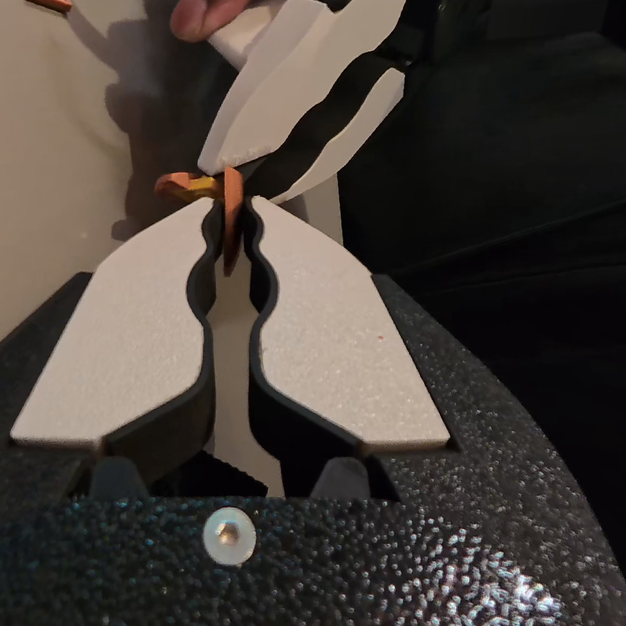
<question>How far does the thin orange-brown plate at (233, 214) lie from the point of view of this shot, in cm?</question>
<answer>12.3 cm</answer>
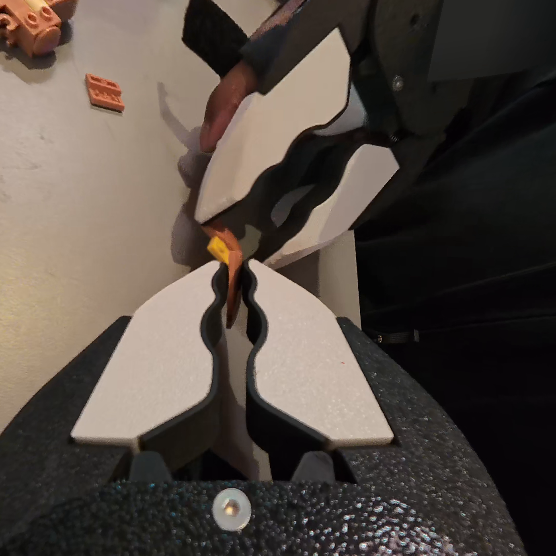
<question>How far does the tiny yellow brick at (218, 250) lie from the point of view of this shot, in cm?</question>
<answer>13.2 cm</answer>
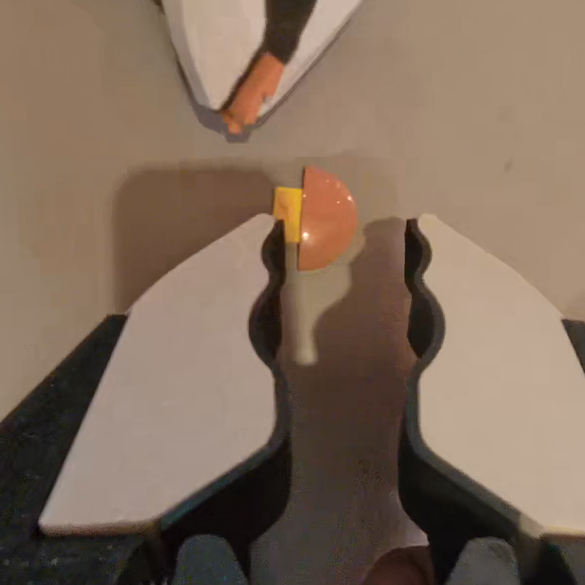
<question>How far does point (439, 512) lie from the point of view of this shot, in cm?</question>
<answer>7.3 cm</answer>
